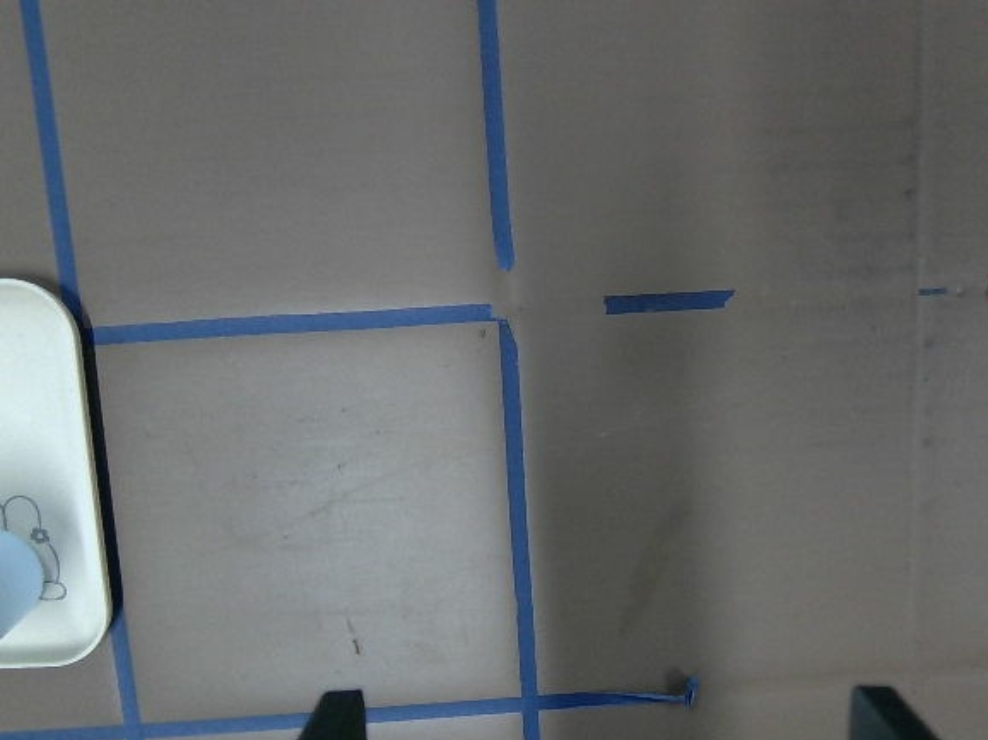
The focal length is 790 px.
How far ahead, along the approach direction, is the pale-blue IKEA cup located at x=21, y=564 from the gripper fingers? Round it.
Answer:
0.28m
The gripper must shift which way to line up with the pale-blue IKEA cup located at x=21, y=564, left or right?
Answer:
left
